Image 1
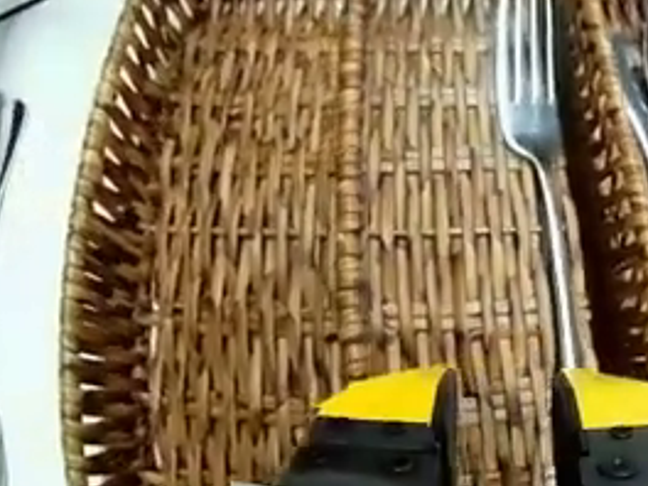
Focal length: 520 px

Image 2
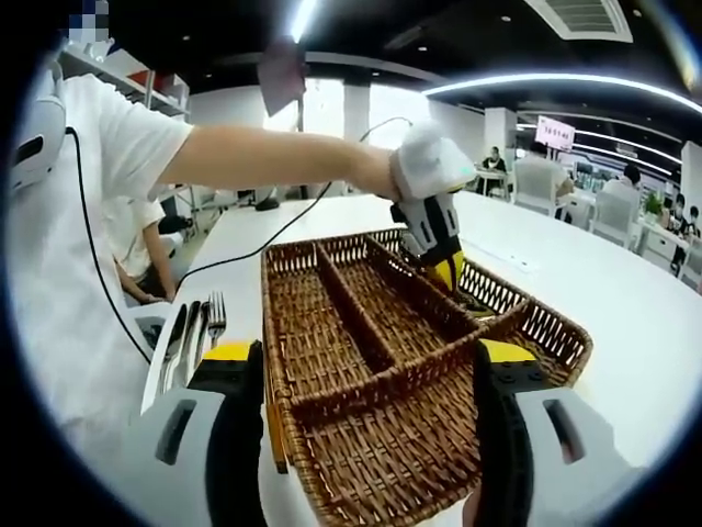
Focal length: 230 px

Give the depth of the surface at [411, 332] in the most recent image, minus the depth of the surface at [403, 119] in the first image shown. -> 49 mm
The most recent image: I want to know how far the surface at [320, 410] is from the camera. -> 127 mm
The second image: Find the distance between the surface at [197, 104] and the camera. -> 2641 mm
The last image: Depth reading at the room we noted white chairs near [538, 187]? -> 1476 mm
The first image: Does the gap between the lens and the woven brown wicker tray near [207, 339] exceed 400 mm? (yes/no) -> No
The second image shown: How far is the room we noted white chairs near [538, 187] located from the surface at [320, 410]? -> 2095 mm
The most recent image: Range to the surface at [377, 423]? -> 138 mm
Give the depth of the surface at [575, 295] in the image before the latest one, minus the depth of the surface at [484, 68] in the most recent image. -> -2543 mm
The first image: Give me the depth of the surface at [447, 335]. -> 161 mm
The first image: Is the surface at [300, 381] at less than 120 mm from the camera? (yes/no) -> No
